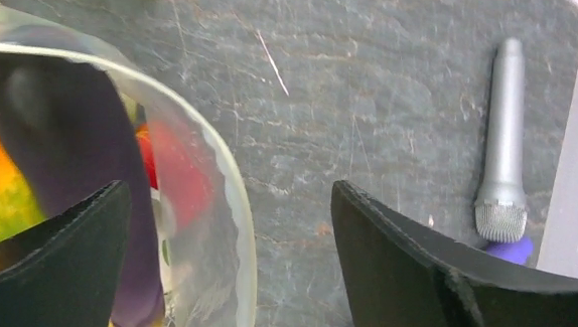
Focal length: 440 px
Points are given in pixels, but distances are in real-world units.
Operator: Kindly provide the distance between pixel (293,305) and pixel (14,252).
Robot: They're about 34.2 centimeters apart.
Operator: So how far away from us is pixel (423,214) in this picture?
Robot: Close to 47.2 centimeters.
Operator: What's the z-distance of pixel (493,68) from the camera?
Robot: It's roughly 53.4 centimeters from the lens.
